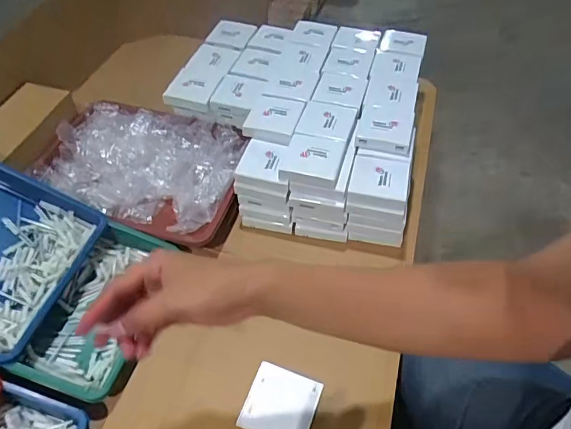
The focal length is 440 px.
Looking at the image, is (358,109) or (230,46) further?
(230,46)

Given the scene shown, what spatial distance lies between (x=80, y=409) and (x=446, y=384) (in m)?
0.455

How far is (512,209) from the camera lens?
1.768 m

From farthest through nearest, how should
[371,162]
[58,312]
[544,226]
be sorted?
[544,226], [371,162], [58,312]

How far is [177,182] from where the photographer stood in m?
0.765

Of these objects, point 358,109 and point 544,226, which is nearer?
point 358,109

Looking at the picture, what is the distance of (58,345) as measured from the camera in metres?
0.581

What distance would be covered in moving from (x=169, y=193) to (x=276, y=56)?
315mm

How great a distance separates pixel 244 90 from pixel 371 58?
0.247 m

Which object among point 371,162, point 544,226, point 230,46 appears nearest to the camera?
point 371,162

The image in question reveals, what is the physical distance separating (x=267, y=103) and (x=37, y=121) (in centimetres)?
37.2

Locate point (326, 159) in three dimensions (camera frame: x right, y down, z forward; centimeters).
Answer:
(6.2, -8.3, 66.5)

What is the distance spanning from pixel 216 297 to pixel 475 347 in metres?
0.244

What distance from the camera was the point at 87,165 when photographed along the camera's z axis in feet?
2.514

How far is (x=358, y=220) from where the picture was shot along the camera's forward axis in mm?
687

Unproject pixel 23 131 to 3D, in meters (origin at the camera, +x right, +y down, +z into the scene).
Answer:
(-0.418, -0.132, 0.708)

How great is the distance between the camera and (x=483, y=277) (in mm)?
399

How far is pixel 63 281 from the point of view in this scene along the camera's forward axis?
0.593m

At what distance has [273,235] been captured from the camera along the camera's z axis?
730mm

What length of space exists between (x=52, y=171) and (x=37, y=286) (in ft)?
0.746

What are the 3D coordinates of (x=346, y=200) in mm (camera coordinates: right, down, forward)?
(91, -20, 659)

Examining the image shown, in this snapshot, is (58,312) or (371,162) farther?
(371,162)

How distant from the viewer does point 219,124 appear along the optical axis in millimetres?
794
